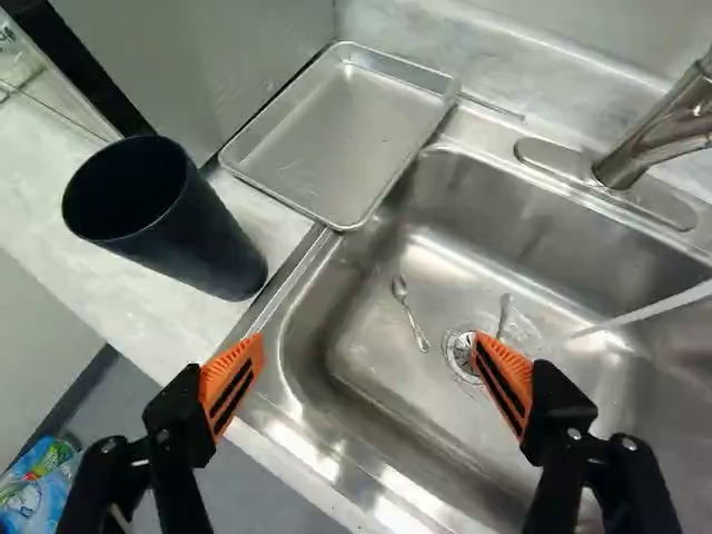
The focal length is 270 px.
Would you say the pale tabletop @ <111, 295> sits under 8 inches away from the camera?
no
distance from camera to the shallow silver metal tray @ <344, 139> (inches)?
Roughly 16.0 inches.
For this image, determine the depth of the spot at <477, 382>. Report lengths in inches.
It's roughly 19.3 inches from the lens.
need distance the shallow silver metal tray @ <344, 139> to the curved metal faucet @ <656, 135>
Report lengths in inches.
Somewhere around 14.8 inches.
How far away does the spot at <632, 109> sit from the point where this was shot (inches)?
The depth is 13.7 inches.
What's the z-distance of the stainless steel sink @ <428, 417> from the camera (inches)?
Approximately 18.5 inches.
